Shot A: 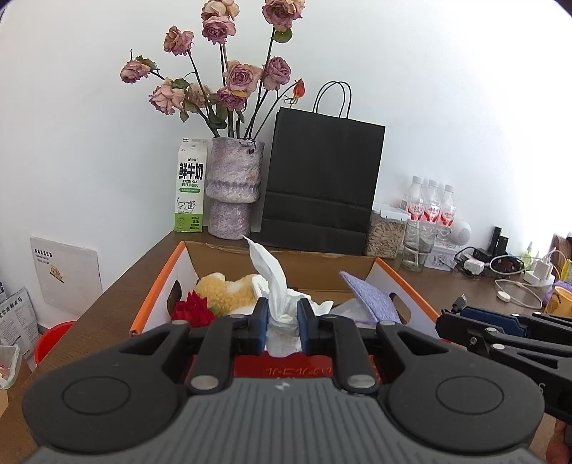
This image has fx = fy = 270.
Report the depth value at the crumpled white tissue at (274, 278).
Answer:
150 millimetres
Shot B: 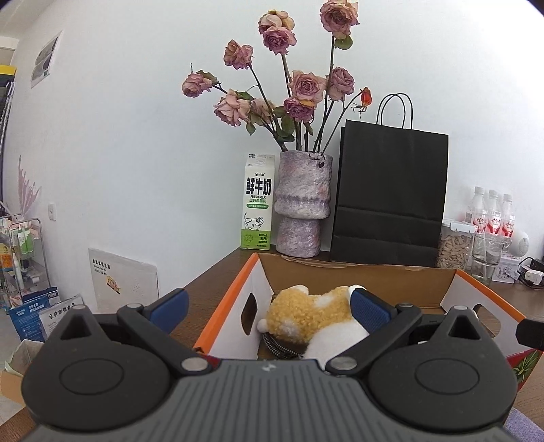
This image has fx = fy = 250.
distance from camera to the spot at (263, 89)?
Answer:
639 millimetres
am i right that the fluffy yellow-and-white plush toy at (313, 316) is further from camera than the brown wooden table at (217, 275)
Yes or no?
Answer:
No
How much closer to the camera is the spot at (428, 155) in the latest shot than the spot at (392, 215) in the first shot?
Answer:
149 millimetres
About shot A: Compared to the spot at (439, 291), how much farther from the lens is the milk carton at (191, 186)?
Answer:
101 millimetres
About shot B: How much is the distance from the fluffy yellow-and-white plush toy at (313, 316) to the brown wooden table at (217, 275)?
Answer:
268 millimetres
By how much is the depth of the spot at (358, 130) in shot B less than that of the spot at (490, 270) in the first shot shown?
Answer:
142 millimetres
